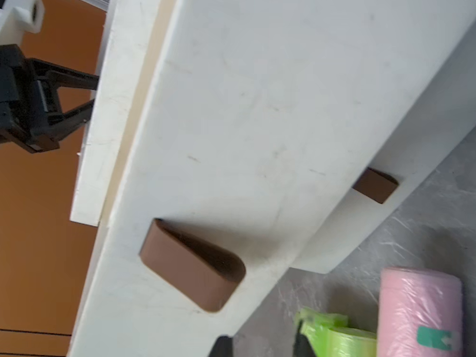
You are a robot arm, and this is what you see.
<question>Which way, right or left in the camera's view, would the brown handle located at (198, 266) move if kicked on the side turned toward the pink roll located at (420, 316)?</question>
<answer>left</answer>
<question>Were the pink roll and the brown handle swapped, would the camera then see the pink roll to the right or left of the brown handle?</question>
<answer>left</answer>
